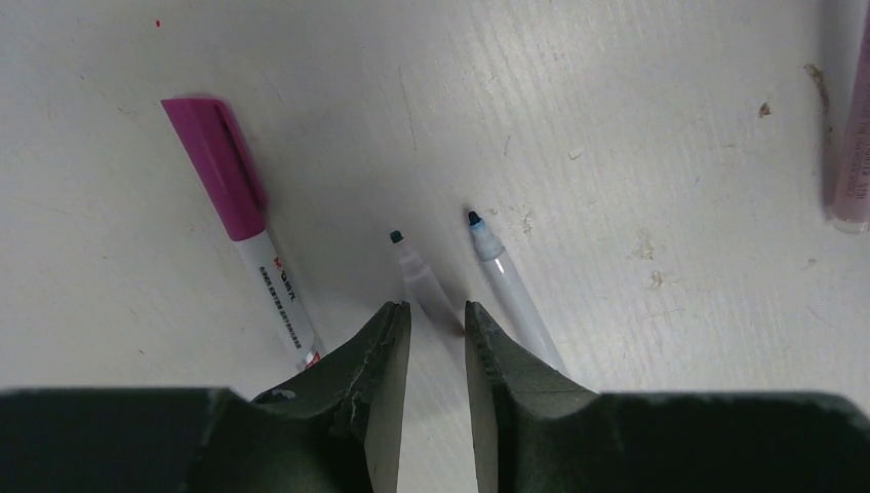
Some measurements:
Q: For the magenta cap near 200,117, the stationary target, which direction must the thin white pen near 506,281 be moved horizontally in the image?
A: left
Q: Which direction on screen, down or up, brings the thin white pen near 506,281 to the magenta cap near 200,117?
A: up
